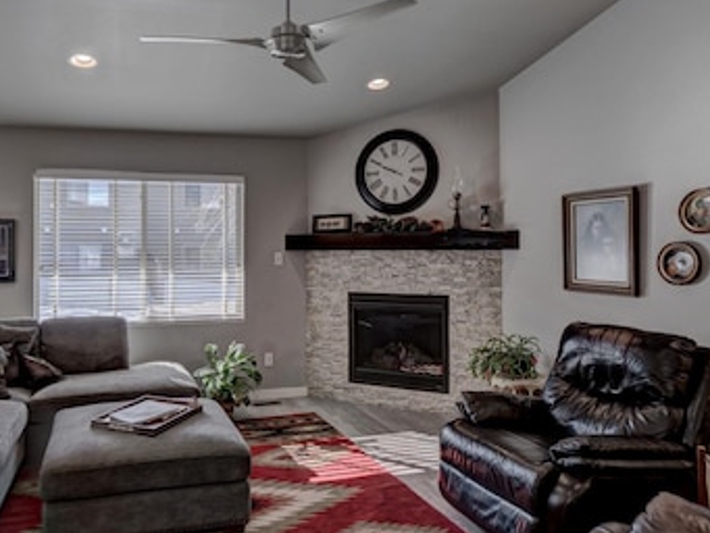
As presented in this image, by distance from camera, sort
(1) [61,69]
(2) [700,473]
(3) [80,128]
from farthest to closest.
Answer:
(3) [80,128]
(1) [61,69]
(2) [700,473]

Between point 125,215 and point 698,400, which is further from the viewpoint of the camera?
point 125,215

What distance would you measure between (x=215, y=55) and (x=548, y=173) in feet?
8.29

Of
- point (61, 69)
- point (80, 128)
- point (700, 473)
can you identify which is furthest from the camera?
point (80, 128)

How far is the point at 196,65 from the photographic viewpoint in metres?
3.60

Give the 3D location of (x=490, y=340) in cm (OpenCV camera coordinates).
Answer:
(104, 59, 468)

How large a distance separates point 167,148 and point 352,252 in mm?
1948

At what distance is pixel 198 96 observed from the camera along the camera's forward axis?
4.10m

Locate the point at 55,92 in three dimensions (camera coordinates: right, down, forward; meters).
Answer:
(-2.17, -1.26, 3.76)

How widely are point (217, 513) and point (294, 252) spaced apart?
119 inches

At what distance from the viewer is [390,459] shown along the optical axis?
381 centimetres

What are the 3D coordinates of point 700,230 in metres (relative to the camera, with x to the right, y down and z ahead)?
(1.86, -0.20, 3.36)

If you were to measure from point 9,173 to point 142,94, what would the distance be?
1.48 meters

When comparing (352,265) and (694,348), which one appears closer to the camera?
(694,348)

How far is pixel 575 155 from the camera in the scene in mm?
4099

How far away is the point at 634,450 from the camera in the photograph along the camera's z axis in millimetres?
2519

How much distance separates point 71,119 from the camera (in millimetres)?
4346

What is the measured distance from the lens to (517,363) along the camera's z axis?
13.7 feet

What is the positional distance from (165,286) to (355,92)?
7.82 ft

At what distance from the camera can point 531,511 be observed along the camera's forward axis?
2528 millimetres

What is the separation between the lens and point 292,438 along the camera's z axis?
4.13 metres

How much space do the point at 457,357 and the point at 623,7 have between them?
9.13 ft
